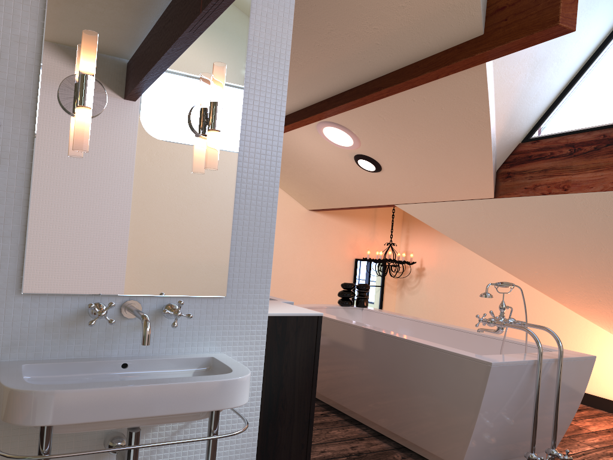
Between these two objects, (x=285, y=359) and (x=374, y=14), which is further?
(x=374, y=14)

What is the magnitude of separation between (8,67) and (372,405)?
2620 mm

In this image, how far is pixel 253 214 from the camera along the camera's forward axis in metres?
1.82

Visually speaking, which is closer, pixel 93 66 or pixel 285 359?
pixel 93 66

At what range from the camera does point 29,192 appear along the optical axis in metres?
1.48

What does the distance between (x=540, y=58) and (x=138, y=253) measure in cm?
248

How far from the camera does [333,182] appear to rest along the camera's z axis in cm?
484

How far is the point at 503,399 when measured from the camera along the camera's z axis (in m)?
2.57

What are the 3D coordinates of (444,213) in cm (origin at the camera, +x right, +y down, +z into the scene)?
(107, -29, 413)

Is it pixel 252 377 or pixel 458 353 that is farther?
pixel 458 353

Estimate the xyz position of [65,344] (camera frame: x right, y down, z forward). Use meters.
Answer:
(-0.70, 0.27, 1.55)

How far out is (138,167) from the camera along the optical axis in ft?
5.29

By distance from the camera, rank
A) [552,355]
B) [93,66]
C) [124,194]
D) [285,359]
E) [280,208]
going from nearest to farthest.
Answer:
[93,66] → [124,194] → [285,359] → [552,355] → [280,208]

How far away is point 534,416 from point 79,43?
249 centimetres

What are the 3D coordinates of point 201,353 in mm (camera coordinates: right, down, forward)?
(-348, 337, 1755)

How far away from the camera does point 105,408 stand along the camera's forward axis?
1293mm

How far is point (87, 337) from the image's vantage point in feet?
5.18

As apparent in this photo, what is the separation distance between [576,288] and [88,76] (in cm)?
326

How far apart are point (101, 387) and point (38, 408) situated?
14 cm

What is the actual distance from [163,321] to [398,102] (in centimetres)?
212

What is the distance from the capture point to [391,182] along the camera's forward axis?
4.24 metres

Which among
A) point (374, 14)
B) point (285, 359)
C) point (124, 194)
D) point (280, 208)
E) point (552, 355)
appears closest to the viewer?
point (124, 194)

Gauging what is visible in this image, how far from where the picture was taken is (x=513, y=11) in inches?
88.1
